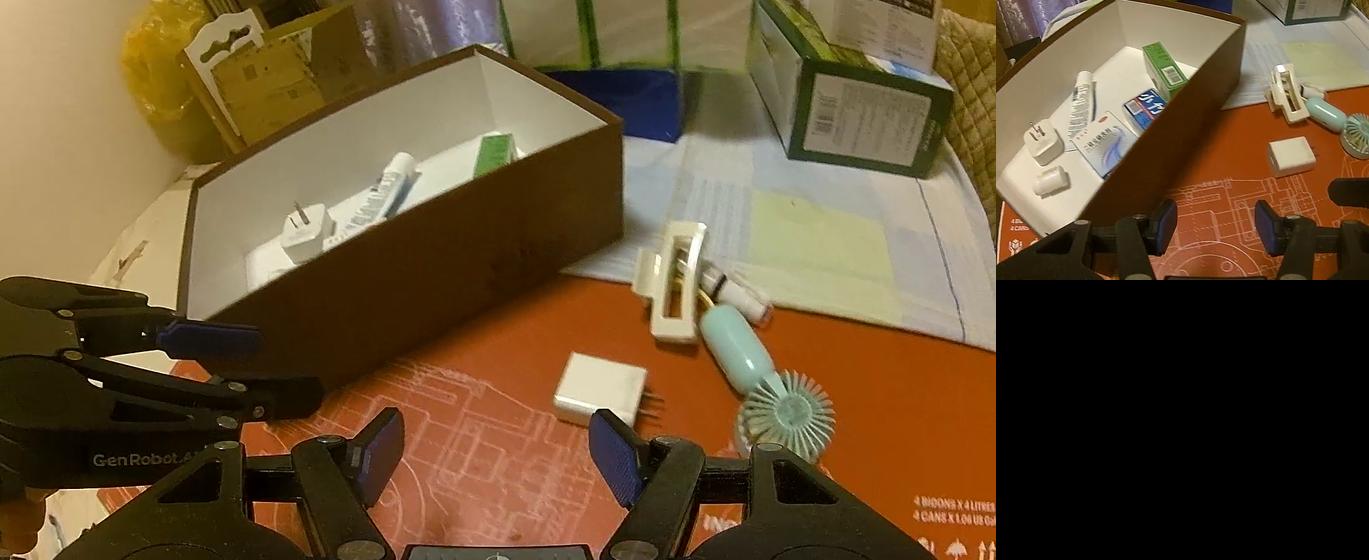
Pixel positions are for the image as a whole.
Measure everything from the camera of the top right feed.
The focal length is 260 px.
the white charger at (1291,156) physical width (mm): 56
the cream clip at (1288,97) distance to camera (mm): 368
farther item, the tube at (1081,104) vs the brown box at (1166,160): tube
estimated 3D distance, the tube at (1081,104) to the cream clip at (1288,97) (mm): 309
